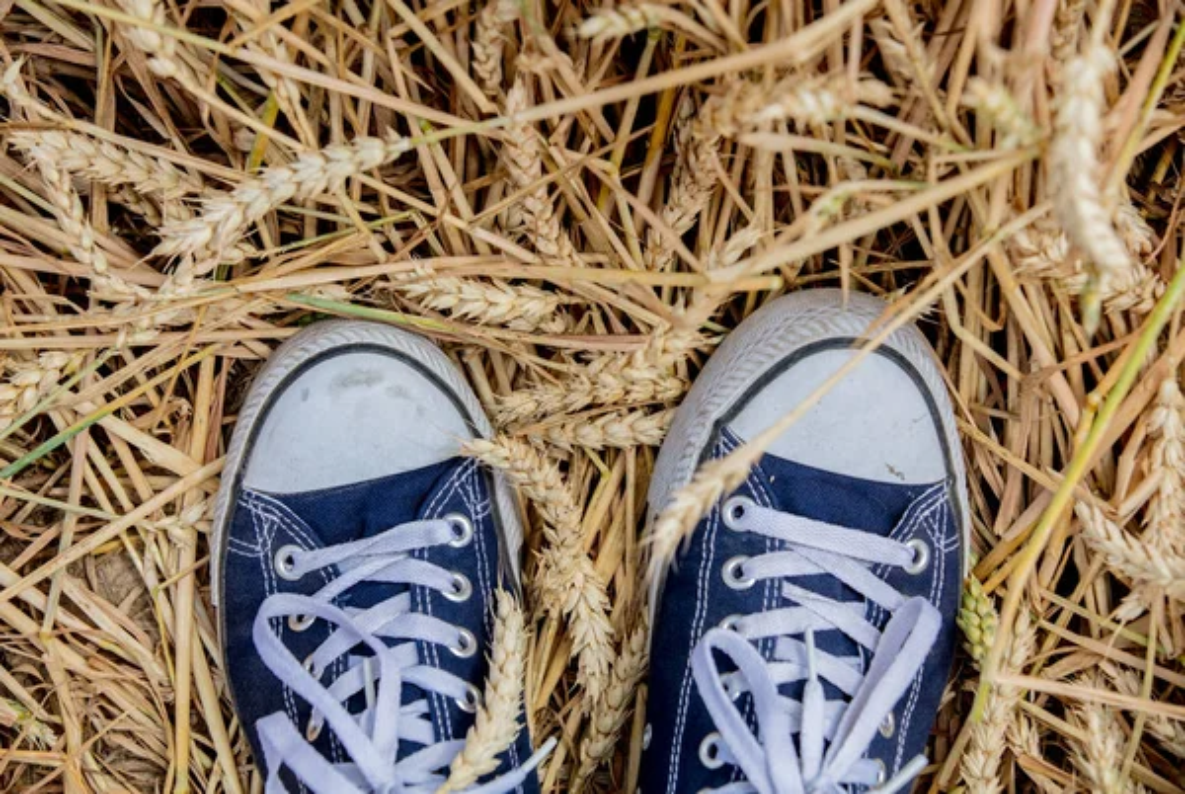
- camera to the white rubber toe cap at (352, 425) distance pls
- about 52.0 cm
- how long is the thing, the white rubber toe cap at (352, 425)
- about 6.7 cm
